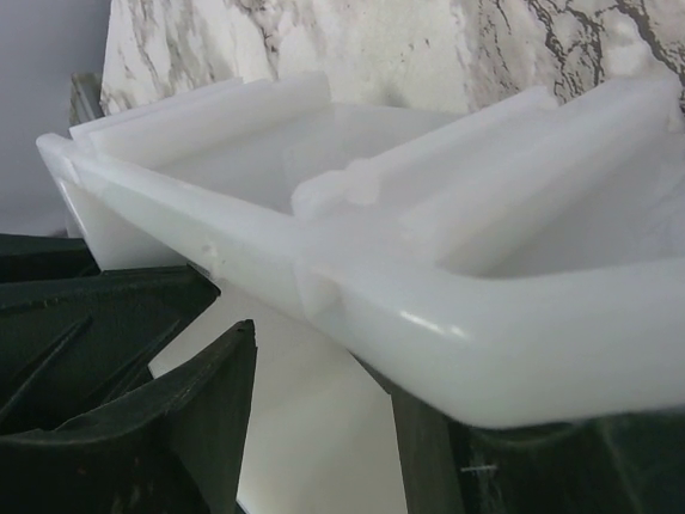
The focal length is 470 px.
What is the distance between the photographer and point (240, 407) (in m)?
0.125

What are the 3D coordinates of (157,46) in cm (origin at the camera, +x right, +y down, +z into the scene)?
(-11.9, -13.5, 30.0)

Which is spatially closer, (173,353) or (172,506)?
(172,506)

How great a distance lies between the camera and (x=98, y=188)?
0.112 metres

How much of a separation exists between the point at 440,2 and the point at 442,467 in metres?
0.129

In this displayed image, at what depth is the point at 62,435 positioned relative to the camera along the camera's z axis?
6.1 cm

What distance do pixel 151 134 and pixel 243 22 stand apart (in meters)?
0.125

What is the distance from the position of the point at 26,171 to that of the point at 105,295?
0.516 m

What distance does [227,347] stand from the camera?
116 mm

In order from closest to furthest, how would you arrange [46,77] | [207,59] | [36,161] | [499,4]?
[499,4]
[207,59]
[46,77]
[36,161]

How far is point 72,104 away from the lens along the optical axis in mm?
490

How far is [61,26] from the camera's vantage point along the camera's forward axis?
0.409m

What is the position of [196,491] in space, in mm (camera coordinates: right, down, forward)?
(-27, 44, 86)

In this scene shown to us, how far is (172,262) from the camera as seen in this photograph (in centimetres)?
15.1

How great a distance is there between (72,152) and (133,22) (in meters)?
0.251

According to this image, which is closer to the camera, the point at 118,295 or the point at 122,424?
the point at 122,424

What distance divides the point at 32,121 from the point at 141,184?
1.626 feet

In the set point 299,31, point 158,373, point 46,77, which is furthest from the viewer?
point 46,77

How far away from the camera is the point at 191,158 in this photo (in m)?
0.129

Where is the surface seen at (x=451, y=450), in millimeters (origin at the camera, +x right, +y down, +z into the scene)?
(15, 26, 62)

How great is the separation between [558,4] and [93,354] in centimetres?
16.0

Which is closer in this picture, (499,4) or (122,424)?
(122,424)

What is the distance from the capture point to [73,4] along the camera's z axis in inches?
15.57
